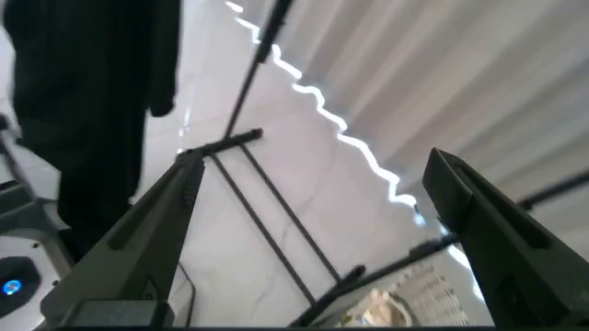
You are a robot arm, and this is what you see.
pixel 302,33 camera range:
152 centimeters.
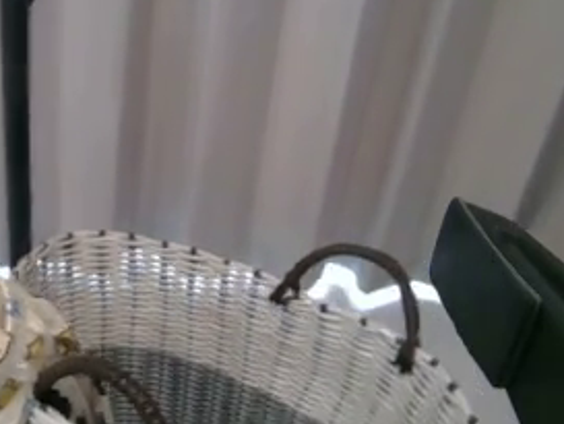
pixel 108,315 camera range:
74 centimeters.
